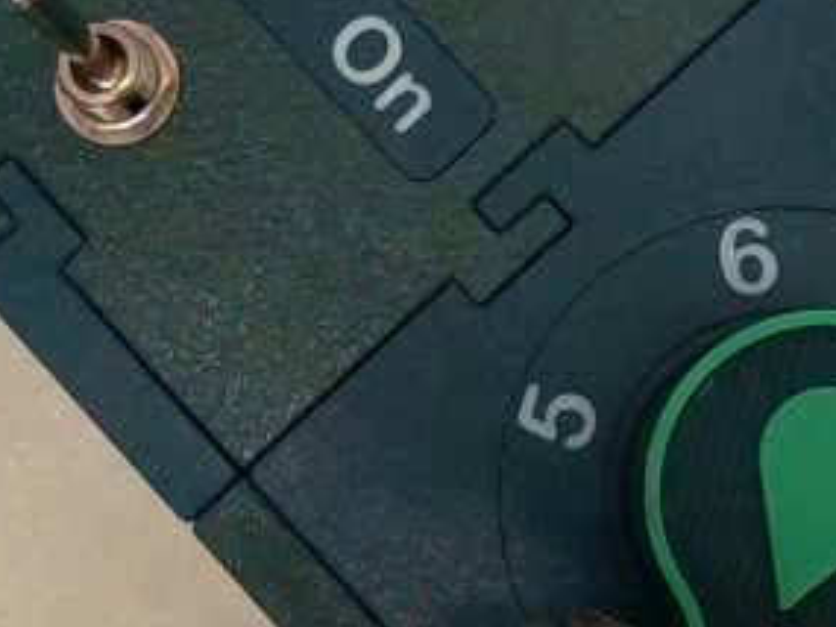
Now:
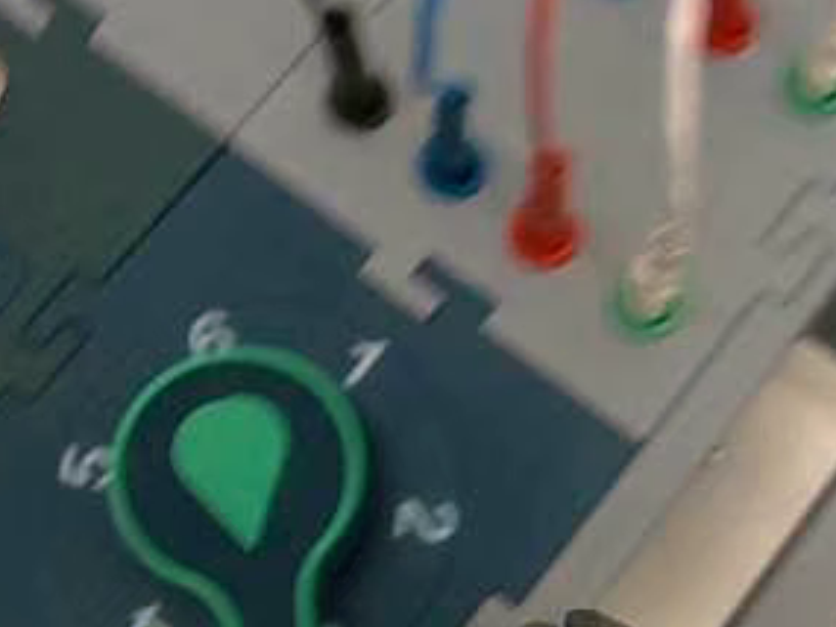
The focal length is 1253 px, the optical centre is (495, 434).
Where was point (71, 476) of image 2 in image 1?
[535, 422]
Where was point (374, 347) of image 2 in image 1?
out of view
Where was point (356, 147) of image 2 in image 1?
out of view
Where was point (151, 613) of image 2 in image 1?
out of view
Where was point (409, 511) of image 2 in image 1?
out of view
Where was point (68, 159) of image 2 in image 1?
out of view
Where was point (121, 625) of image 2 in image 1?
out of view
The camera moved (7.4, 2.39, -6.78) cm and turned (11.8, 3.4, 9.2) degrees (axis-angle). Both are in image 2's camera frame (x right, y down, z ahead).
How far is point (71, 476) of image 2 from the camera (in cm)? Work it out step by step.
Same point in image 1: (535, 422)
Lens distortion: small
Without the rotation = (535, 422) rotated by (-11.8, -3.4, -9.2) degrees = (479, 682)
Parallax in x = 479 - 71 = 408 px
Pixels from centre = 479 - 495 = -16 px
Depth = (focal length * move right - pixels from centre * move ahead) / parallax = (1253 * 7.4 - (-16) * (-6.78)) / 408 = (9272.2 - 108.48) / 408 = 9163.72 / 408 = 22.5 cm
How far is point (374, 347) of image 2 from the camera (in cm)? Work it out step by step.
Same point in image 1: out of view, so can't triangulate
Depth ~ 23.1 cm
